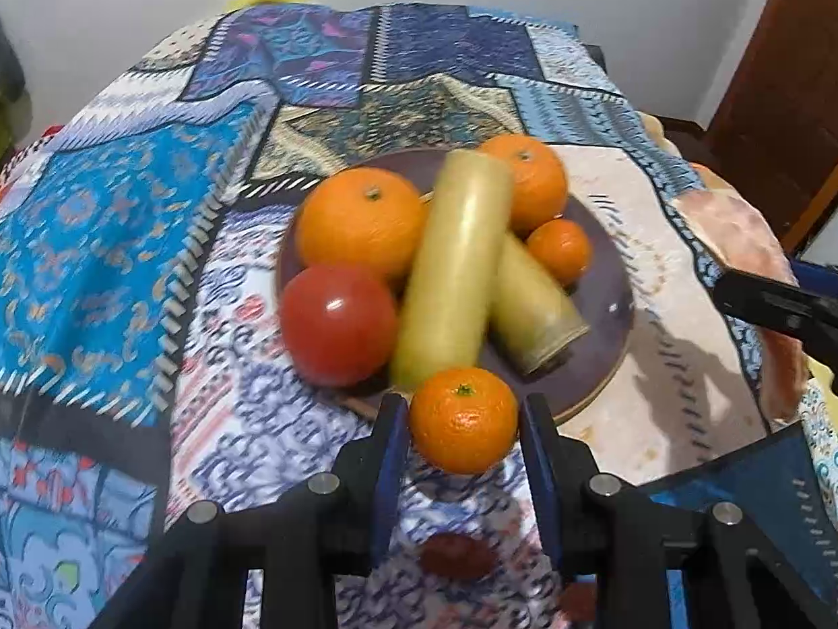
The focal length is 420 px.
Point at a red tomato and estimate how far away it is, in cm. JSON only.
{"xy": [337, 325], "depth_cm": 14.1}
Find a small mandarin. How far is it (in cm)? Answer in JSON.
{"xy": [560, 250], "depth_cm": 21.2}
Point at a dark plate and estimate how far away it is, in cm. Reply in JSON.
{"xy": [607, 297], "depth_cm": 22.1}
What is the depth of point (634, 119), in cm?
44.6
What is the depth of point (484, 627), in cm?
12.2
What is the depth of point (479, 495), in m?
0.158
